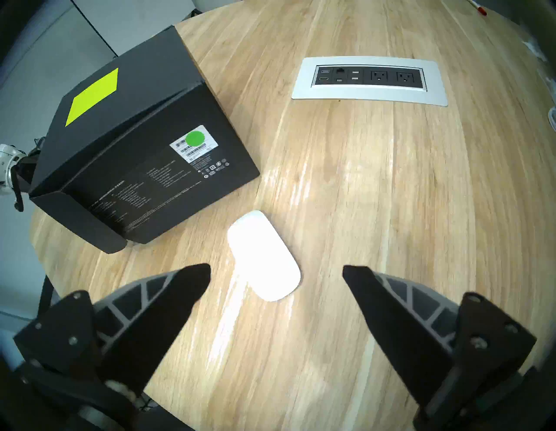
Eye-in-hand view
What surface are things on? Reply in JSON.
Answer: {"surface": "light wooden table"}
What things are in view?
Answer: A black box with a yellow sticker, a white computer mouse, a power outlet panel and two black gripper fingers are in view.
From where this photo was taken, how far away is the mouse at 263,255? [cm] Tell me briefly.
Answer: About 25.0cm.
how far is it the surface at 369,348 to the mouse at 263,255
[cm] Answer in a sentence.
Answer: It's about 15.0cm.
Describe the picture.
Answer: A robot gripper's two black fingers are open over a wooden table, with a white mouse between them, a black box to the left and a built-in outlet panel farther back.
Depth comparison between the surface at 266,318 and the surface at 369,348: which is farther? Answer in a sentence.
Answer: That's the surface at 266,318.
Would you say the surface at 263,99 is behind the surface at 204,113, depth-wise, from the camera's view? Write 1 for yes and 0 for no.
Answer: 1
